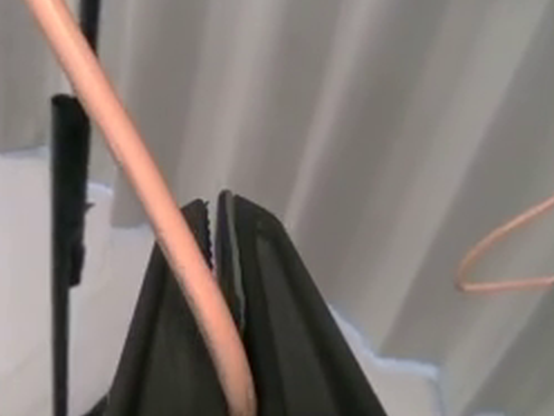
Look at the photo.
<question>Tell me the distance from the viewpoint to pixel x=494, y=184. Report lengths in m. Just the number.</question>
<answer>1.235</answer>
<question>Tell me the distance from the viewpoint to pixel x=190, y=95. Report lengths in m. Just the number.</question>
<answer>1.461</answer>
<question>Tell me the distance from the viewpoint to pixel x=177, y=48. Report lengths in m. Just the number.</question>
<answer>1.388</answer>
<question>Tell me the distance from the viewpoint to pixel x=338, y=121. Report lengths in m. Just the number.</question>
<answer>1.298</answer>
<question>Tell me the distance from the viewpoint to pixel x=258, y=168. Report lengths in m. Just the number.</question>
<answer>1.460</answer>
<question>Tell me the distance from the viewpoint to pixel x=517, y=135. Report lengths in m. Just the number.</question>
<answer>1.177</answer>
